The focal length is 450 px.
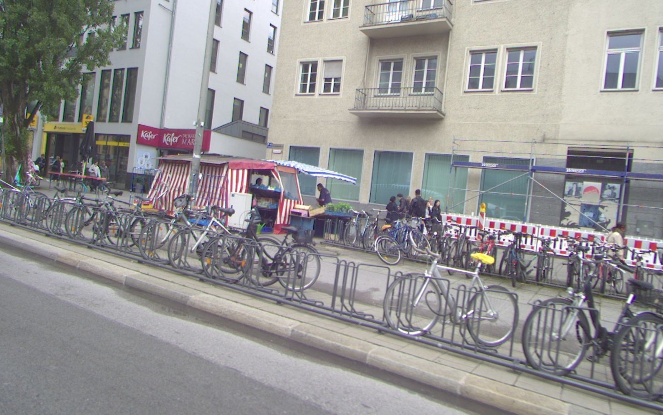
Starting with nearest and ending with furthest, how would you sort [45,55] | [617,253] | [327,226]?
[617,253] < [327,226] < [45,55]

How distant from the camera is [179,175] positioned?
1533cm

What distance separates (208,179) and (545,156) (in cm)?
1311

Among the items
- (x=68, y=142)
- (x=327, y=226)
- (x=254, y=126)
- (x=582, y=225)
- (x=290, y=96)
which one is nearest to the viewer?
(x=327, y=226)

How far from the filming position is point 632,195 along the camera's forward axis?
16.4 m

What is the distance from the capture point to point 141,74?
94.0 ft

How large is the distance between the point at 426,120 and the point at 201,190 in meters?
11.0

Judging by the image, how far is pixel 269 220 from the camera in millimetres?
14893

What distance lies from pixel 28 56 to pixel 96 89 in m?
13.7

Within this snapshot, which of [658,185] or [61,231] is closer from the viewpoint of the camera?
[61,231]

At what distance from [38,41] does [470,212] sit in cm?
1933

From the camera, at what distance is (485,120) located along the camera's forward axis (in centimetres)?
1919

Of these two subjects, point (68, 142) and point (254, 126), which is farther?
point (68, 142)

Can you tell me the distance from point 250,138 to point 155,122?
22.6 ft

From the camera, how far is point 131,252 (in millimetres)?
7494

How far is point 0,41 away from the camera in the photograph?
17.8 m

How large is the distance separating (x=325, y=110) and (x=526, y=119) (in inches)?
391

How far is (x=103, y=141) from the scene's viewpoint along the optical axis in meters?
30.7

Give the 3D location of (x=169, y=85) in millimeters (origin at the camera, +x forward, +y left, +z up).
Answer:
(29917, 10910, 7943)

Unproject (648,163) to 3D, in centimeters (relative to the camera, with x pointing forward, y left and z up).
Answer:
(1618, -1147, 153)

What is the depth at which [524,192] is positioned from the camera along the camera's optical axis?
61.1 ft

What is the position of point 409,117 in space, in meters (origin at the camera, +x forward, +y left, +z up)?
(20.91, -3.69, 4.07)

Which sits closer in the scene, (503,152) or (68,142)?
(503,152)
